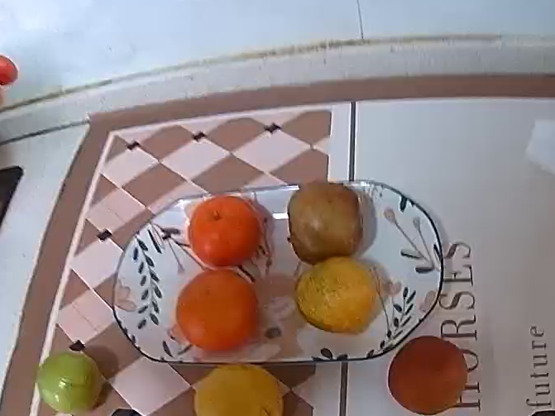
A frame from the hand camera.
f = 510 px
Operator: What gripper opening do I need for the dark orange near 219,302?
A: 3.3 centimetres B: 6.1 centimetres
Robot: B: 6.1 centimetres
Operator: How far is the patterned plate near 403,246 to the dark orange near 219,302?
A: 30.0 centimetres B: 7.9 centimetres C: 58.7 centimetres D: 15.4 centimetres
Robot: D: 15.4 centimetres
